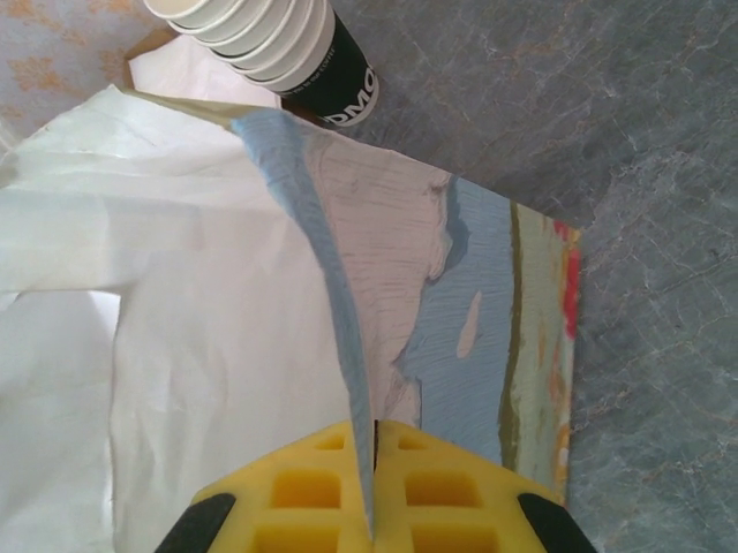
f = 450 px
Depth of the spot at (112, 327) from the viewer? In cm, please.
Approximately 21.1 cm

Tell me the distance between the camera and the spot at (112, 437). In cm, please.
Approximately 21.5 cm

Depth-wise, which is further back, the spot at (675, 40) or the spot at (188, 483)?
The spot at (675, 40)

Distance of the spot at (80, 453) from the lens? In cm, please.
Approximately 21.5 cm

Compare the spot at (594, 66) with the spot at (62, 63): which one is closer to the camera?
The spot at (594, 66)

